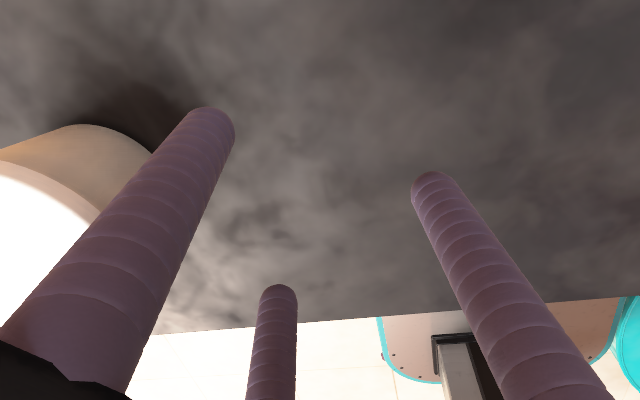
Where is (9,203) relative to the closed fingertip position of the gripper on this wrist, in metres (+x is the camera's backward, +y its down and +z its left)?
(0.004, -0.001, 0.115)

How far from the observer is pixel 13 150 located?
0.506 feet

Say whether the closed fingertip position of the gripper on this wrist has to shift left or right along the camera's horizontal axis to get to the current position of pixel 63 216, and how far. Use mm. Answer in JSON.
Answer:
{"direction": "left", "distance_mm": 94}

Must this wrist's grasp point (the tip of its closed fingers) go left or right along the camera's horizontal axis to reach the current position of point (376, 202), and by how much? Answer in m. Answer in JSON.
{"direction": "right", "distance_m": 0.038}

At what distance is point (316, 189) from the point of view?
0.685ft

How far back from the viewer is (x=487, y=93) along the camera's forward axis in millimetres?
173

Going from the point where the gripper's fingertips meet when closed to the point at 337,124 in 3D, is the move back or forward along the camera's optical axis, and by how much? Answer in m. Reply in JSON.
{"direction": "forward", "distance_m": 0.046}

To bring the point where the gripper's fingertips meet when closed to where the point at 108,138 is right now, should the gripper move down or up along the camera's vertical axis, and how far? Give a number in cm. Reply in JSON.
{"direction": "up", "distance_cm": 3.5}

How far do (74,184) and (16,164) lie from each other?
0.020 meters

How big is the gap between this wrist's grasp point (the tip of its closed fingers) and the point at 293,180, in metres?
0.068

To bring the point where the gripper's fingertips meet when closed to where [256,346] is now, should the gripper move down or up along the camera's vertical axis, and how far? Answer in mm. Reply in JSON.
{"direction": "down", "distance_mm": 51}

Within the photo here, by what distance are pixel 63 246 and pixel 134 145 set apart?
0.227ft

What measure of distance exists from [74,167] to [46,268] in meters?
0.045

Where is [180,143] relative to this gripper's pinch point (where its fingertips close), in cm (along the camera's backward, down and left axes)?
(5.4, -1.7, 3.0)

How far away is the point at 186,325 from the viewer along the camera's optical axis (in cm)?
28.5

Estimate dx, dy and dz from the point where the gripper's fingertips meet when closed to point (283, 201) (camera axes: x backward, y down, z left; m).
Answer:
(-0.074, -0.002, 0.017)

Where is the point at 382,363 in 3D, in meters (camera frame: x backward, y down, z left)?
(-1.296, 0.593, -0.227)

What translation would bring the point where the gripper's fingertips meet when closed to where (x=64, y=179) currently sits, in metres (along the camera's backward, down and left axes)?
(-0.007, -0.011, 0.101)

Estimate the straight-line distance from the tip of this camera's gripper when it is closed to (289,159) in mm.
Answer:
65

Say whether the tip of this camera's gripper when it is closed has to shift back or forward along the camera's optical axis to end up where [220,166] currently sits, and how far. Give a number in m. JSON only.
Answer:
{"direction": "back", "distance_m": 0.046}
